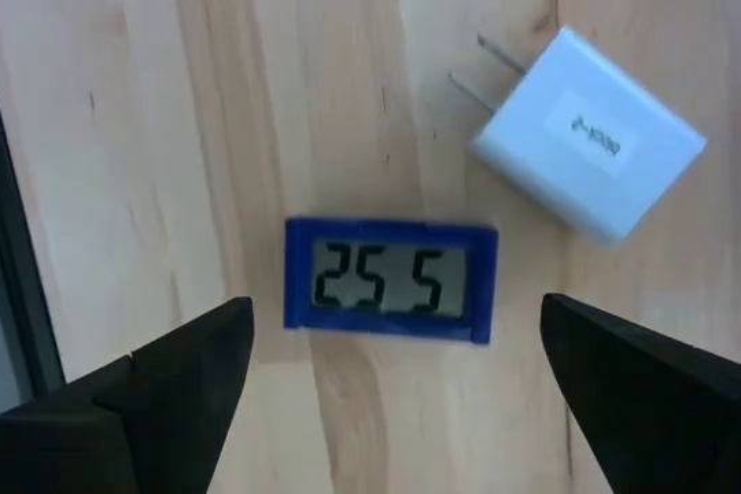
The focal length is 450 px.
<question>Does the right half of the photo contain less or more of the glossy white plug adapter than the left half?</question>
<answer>more</answer>
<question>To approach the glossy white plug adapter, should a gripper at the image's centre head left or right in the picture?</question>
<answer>right</answer>
